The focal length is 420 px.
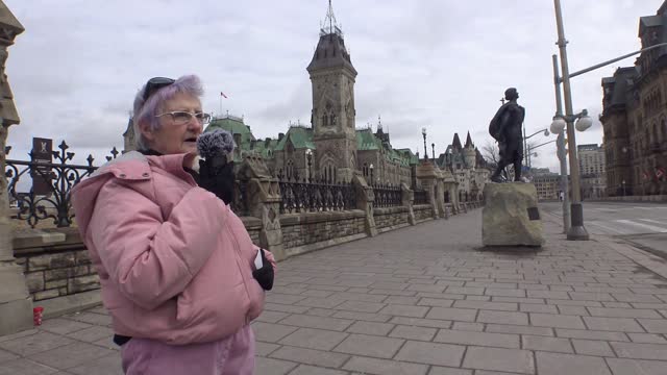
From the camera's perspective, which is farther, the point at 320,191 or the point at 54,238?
the point at 320,191

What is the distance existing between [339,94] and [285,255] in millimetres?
66368

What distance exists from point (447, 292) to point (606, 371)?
113 inches

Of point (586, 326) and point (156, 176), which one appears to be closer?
point (156, 176)

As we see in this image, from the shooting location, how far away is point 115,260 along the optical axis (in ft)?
4.21

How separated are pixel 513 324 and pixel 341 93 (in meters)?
71.9

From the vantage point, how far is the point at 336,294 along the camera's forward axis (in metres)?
6.00

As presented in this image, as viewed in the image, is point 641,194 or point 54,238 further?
point 641,194

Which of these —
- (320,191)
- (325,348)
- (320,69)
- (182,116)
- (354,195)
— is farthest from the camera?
(320,69)

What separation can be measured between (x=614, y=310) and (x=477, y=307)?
1.43m

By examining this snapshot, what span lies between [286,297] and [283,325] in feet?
4.56

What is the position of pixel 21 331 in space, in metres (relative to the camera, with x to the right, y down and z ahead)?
(-3.43, 1.59, 4.65)

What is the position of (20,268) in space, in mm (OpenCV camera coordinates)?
(-3623, 935, 4891)

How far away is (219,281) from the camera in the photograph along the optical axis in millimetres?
1407

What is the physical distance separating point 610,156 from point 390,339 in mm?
79286

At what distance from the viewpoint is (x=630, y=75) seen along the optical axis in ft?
215

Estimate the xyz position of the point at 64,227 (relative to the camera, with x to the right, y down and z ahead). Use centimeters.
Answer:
(-374, 56, 587)

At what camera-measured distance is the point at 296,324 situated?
458cm

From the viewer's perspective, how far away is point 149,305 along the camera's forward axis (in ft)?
4.25

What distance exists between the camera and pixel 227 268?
145 centimetres

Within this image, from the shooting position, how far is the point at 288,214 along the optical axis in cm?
1110

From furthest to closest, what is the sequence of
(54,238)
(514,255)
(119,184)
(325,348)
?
(514,255) > (54,238) > (325,348) > (119,184)

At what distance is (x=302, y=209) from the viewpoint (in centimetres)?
1212
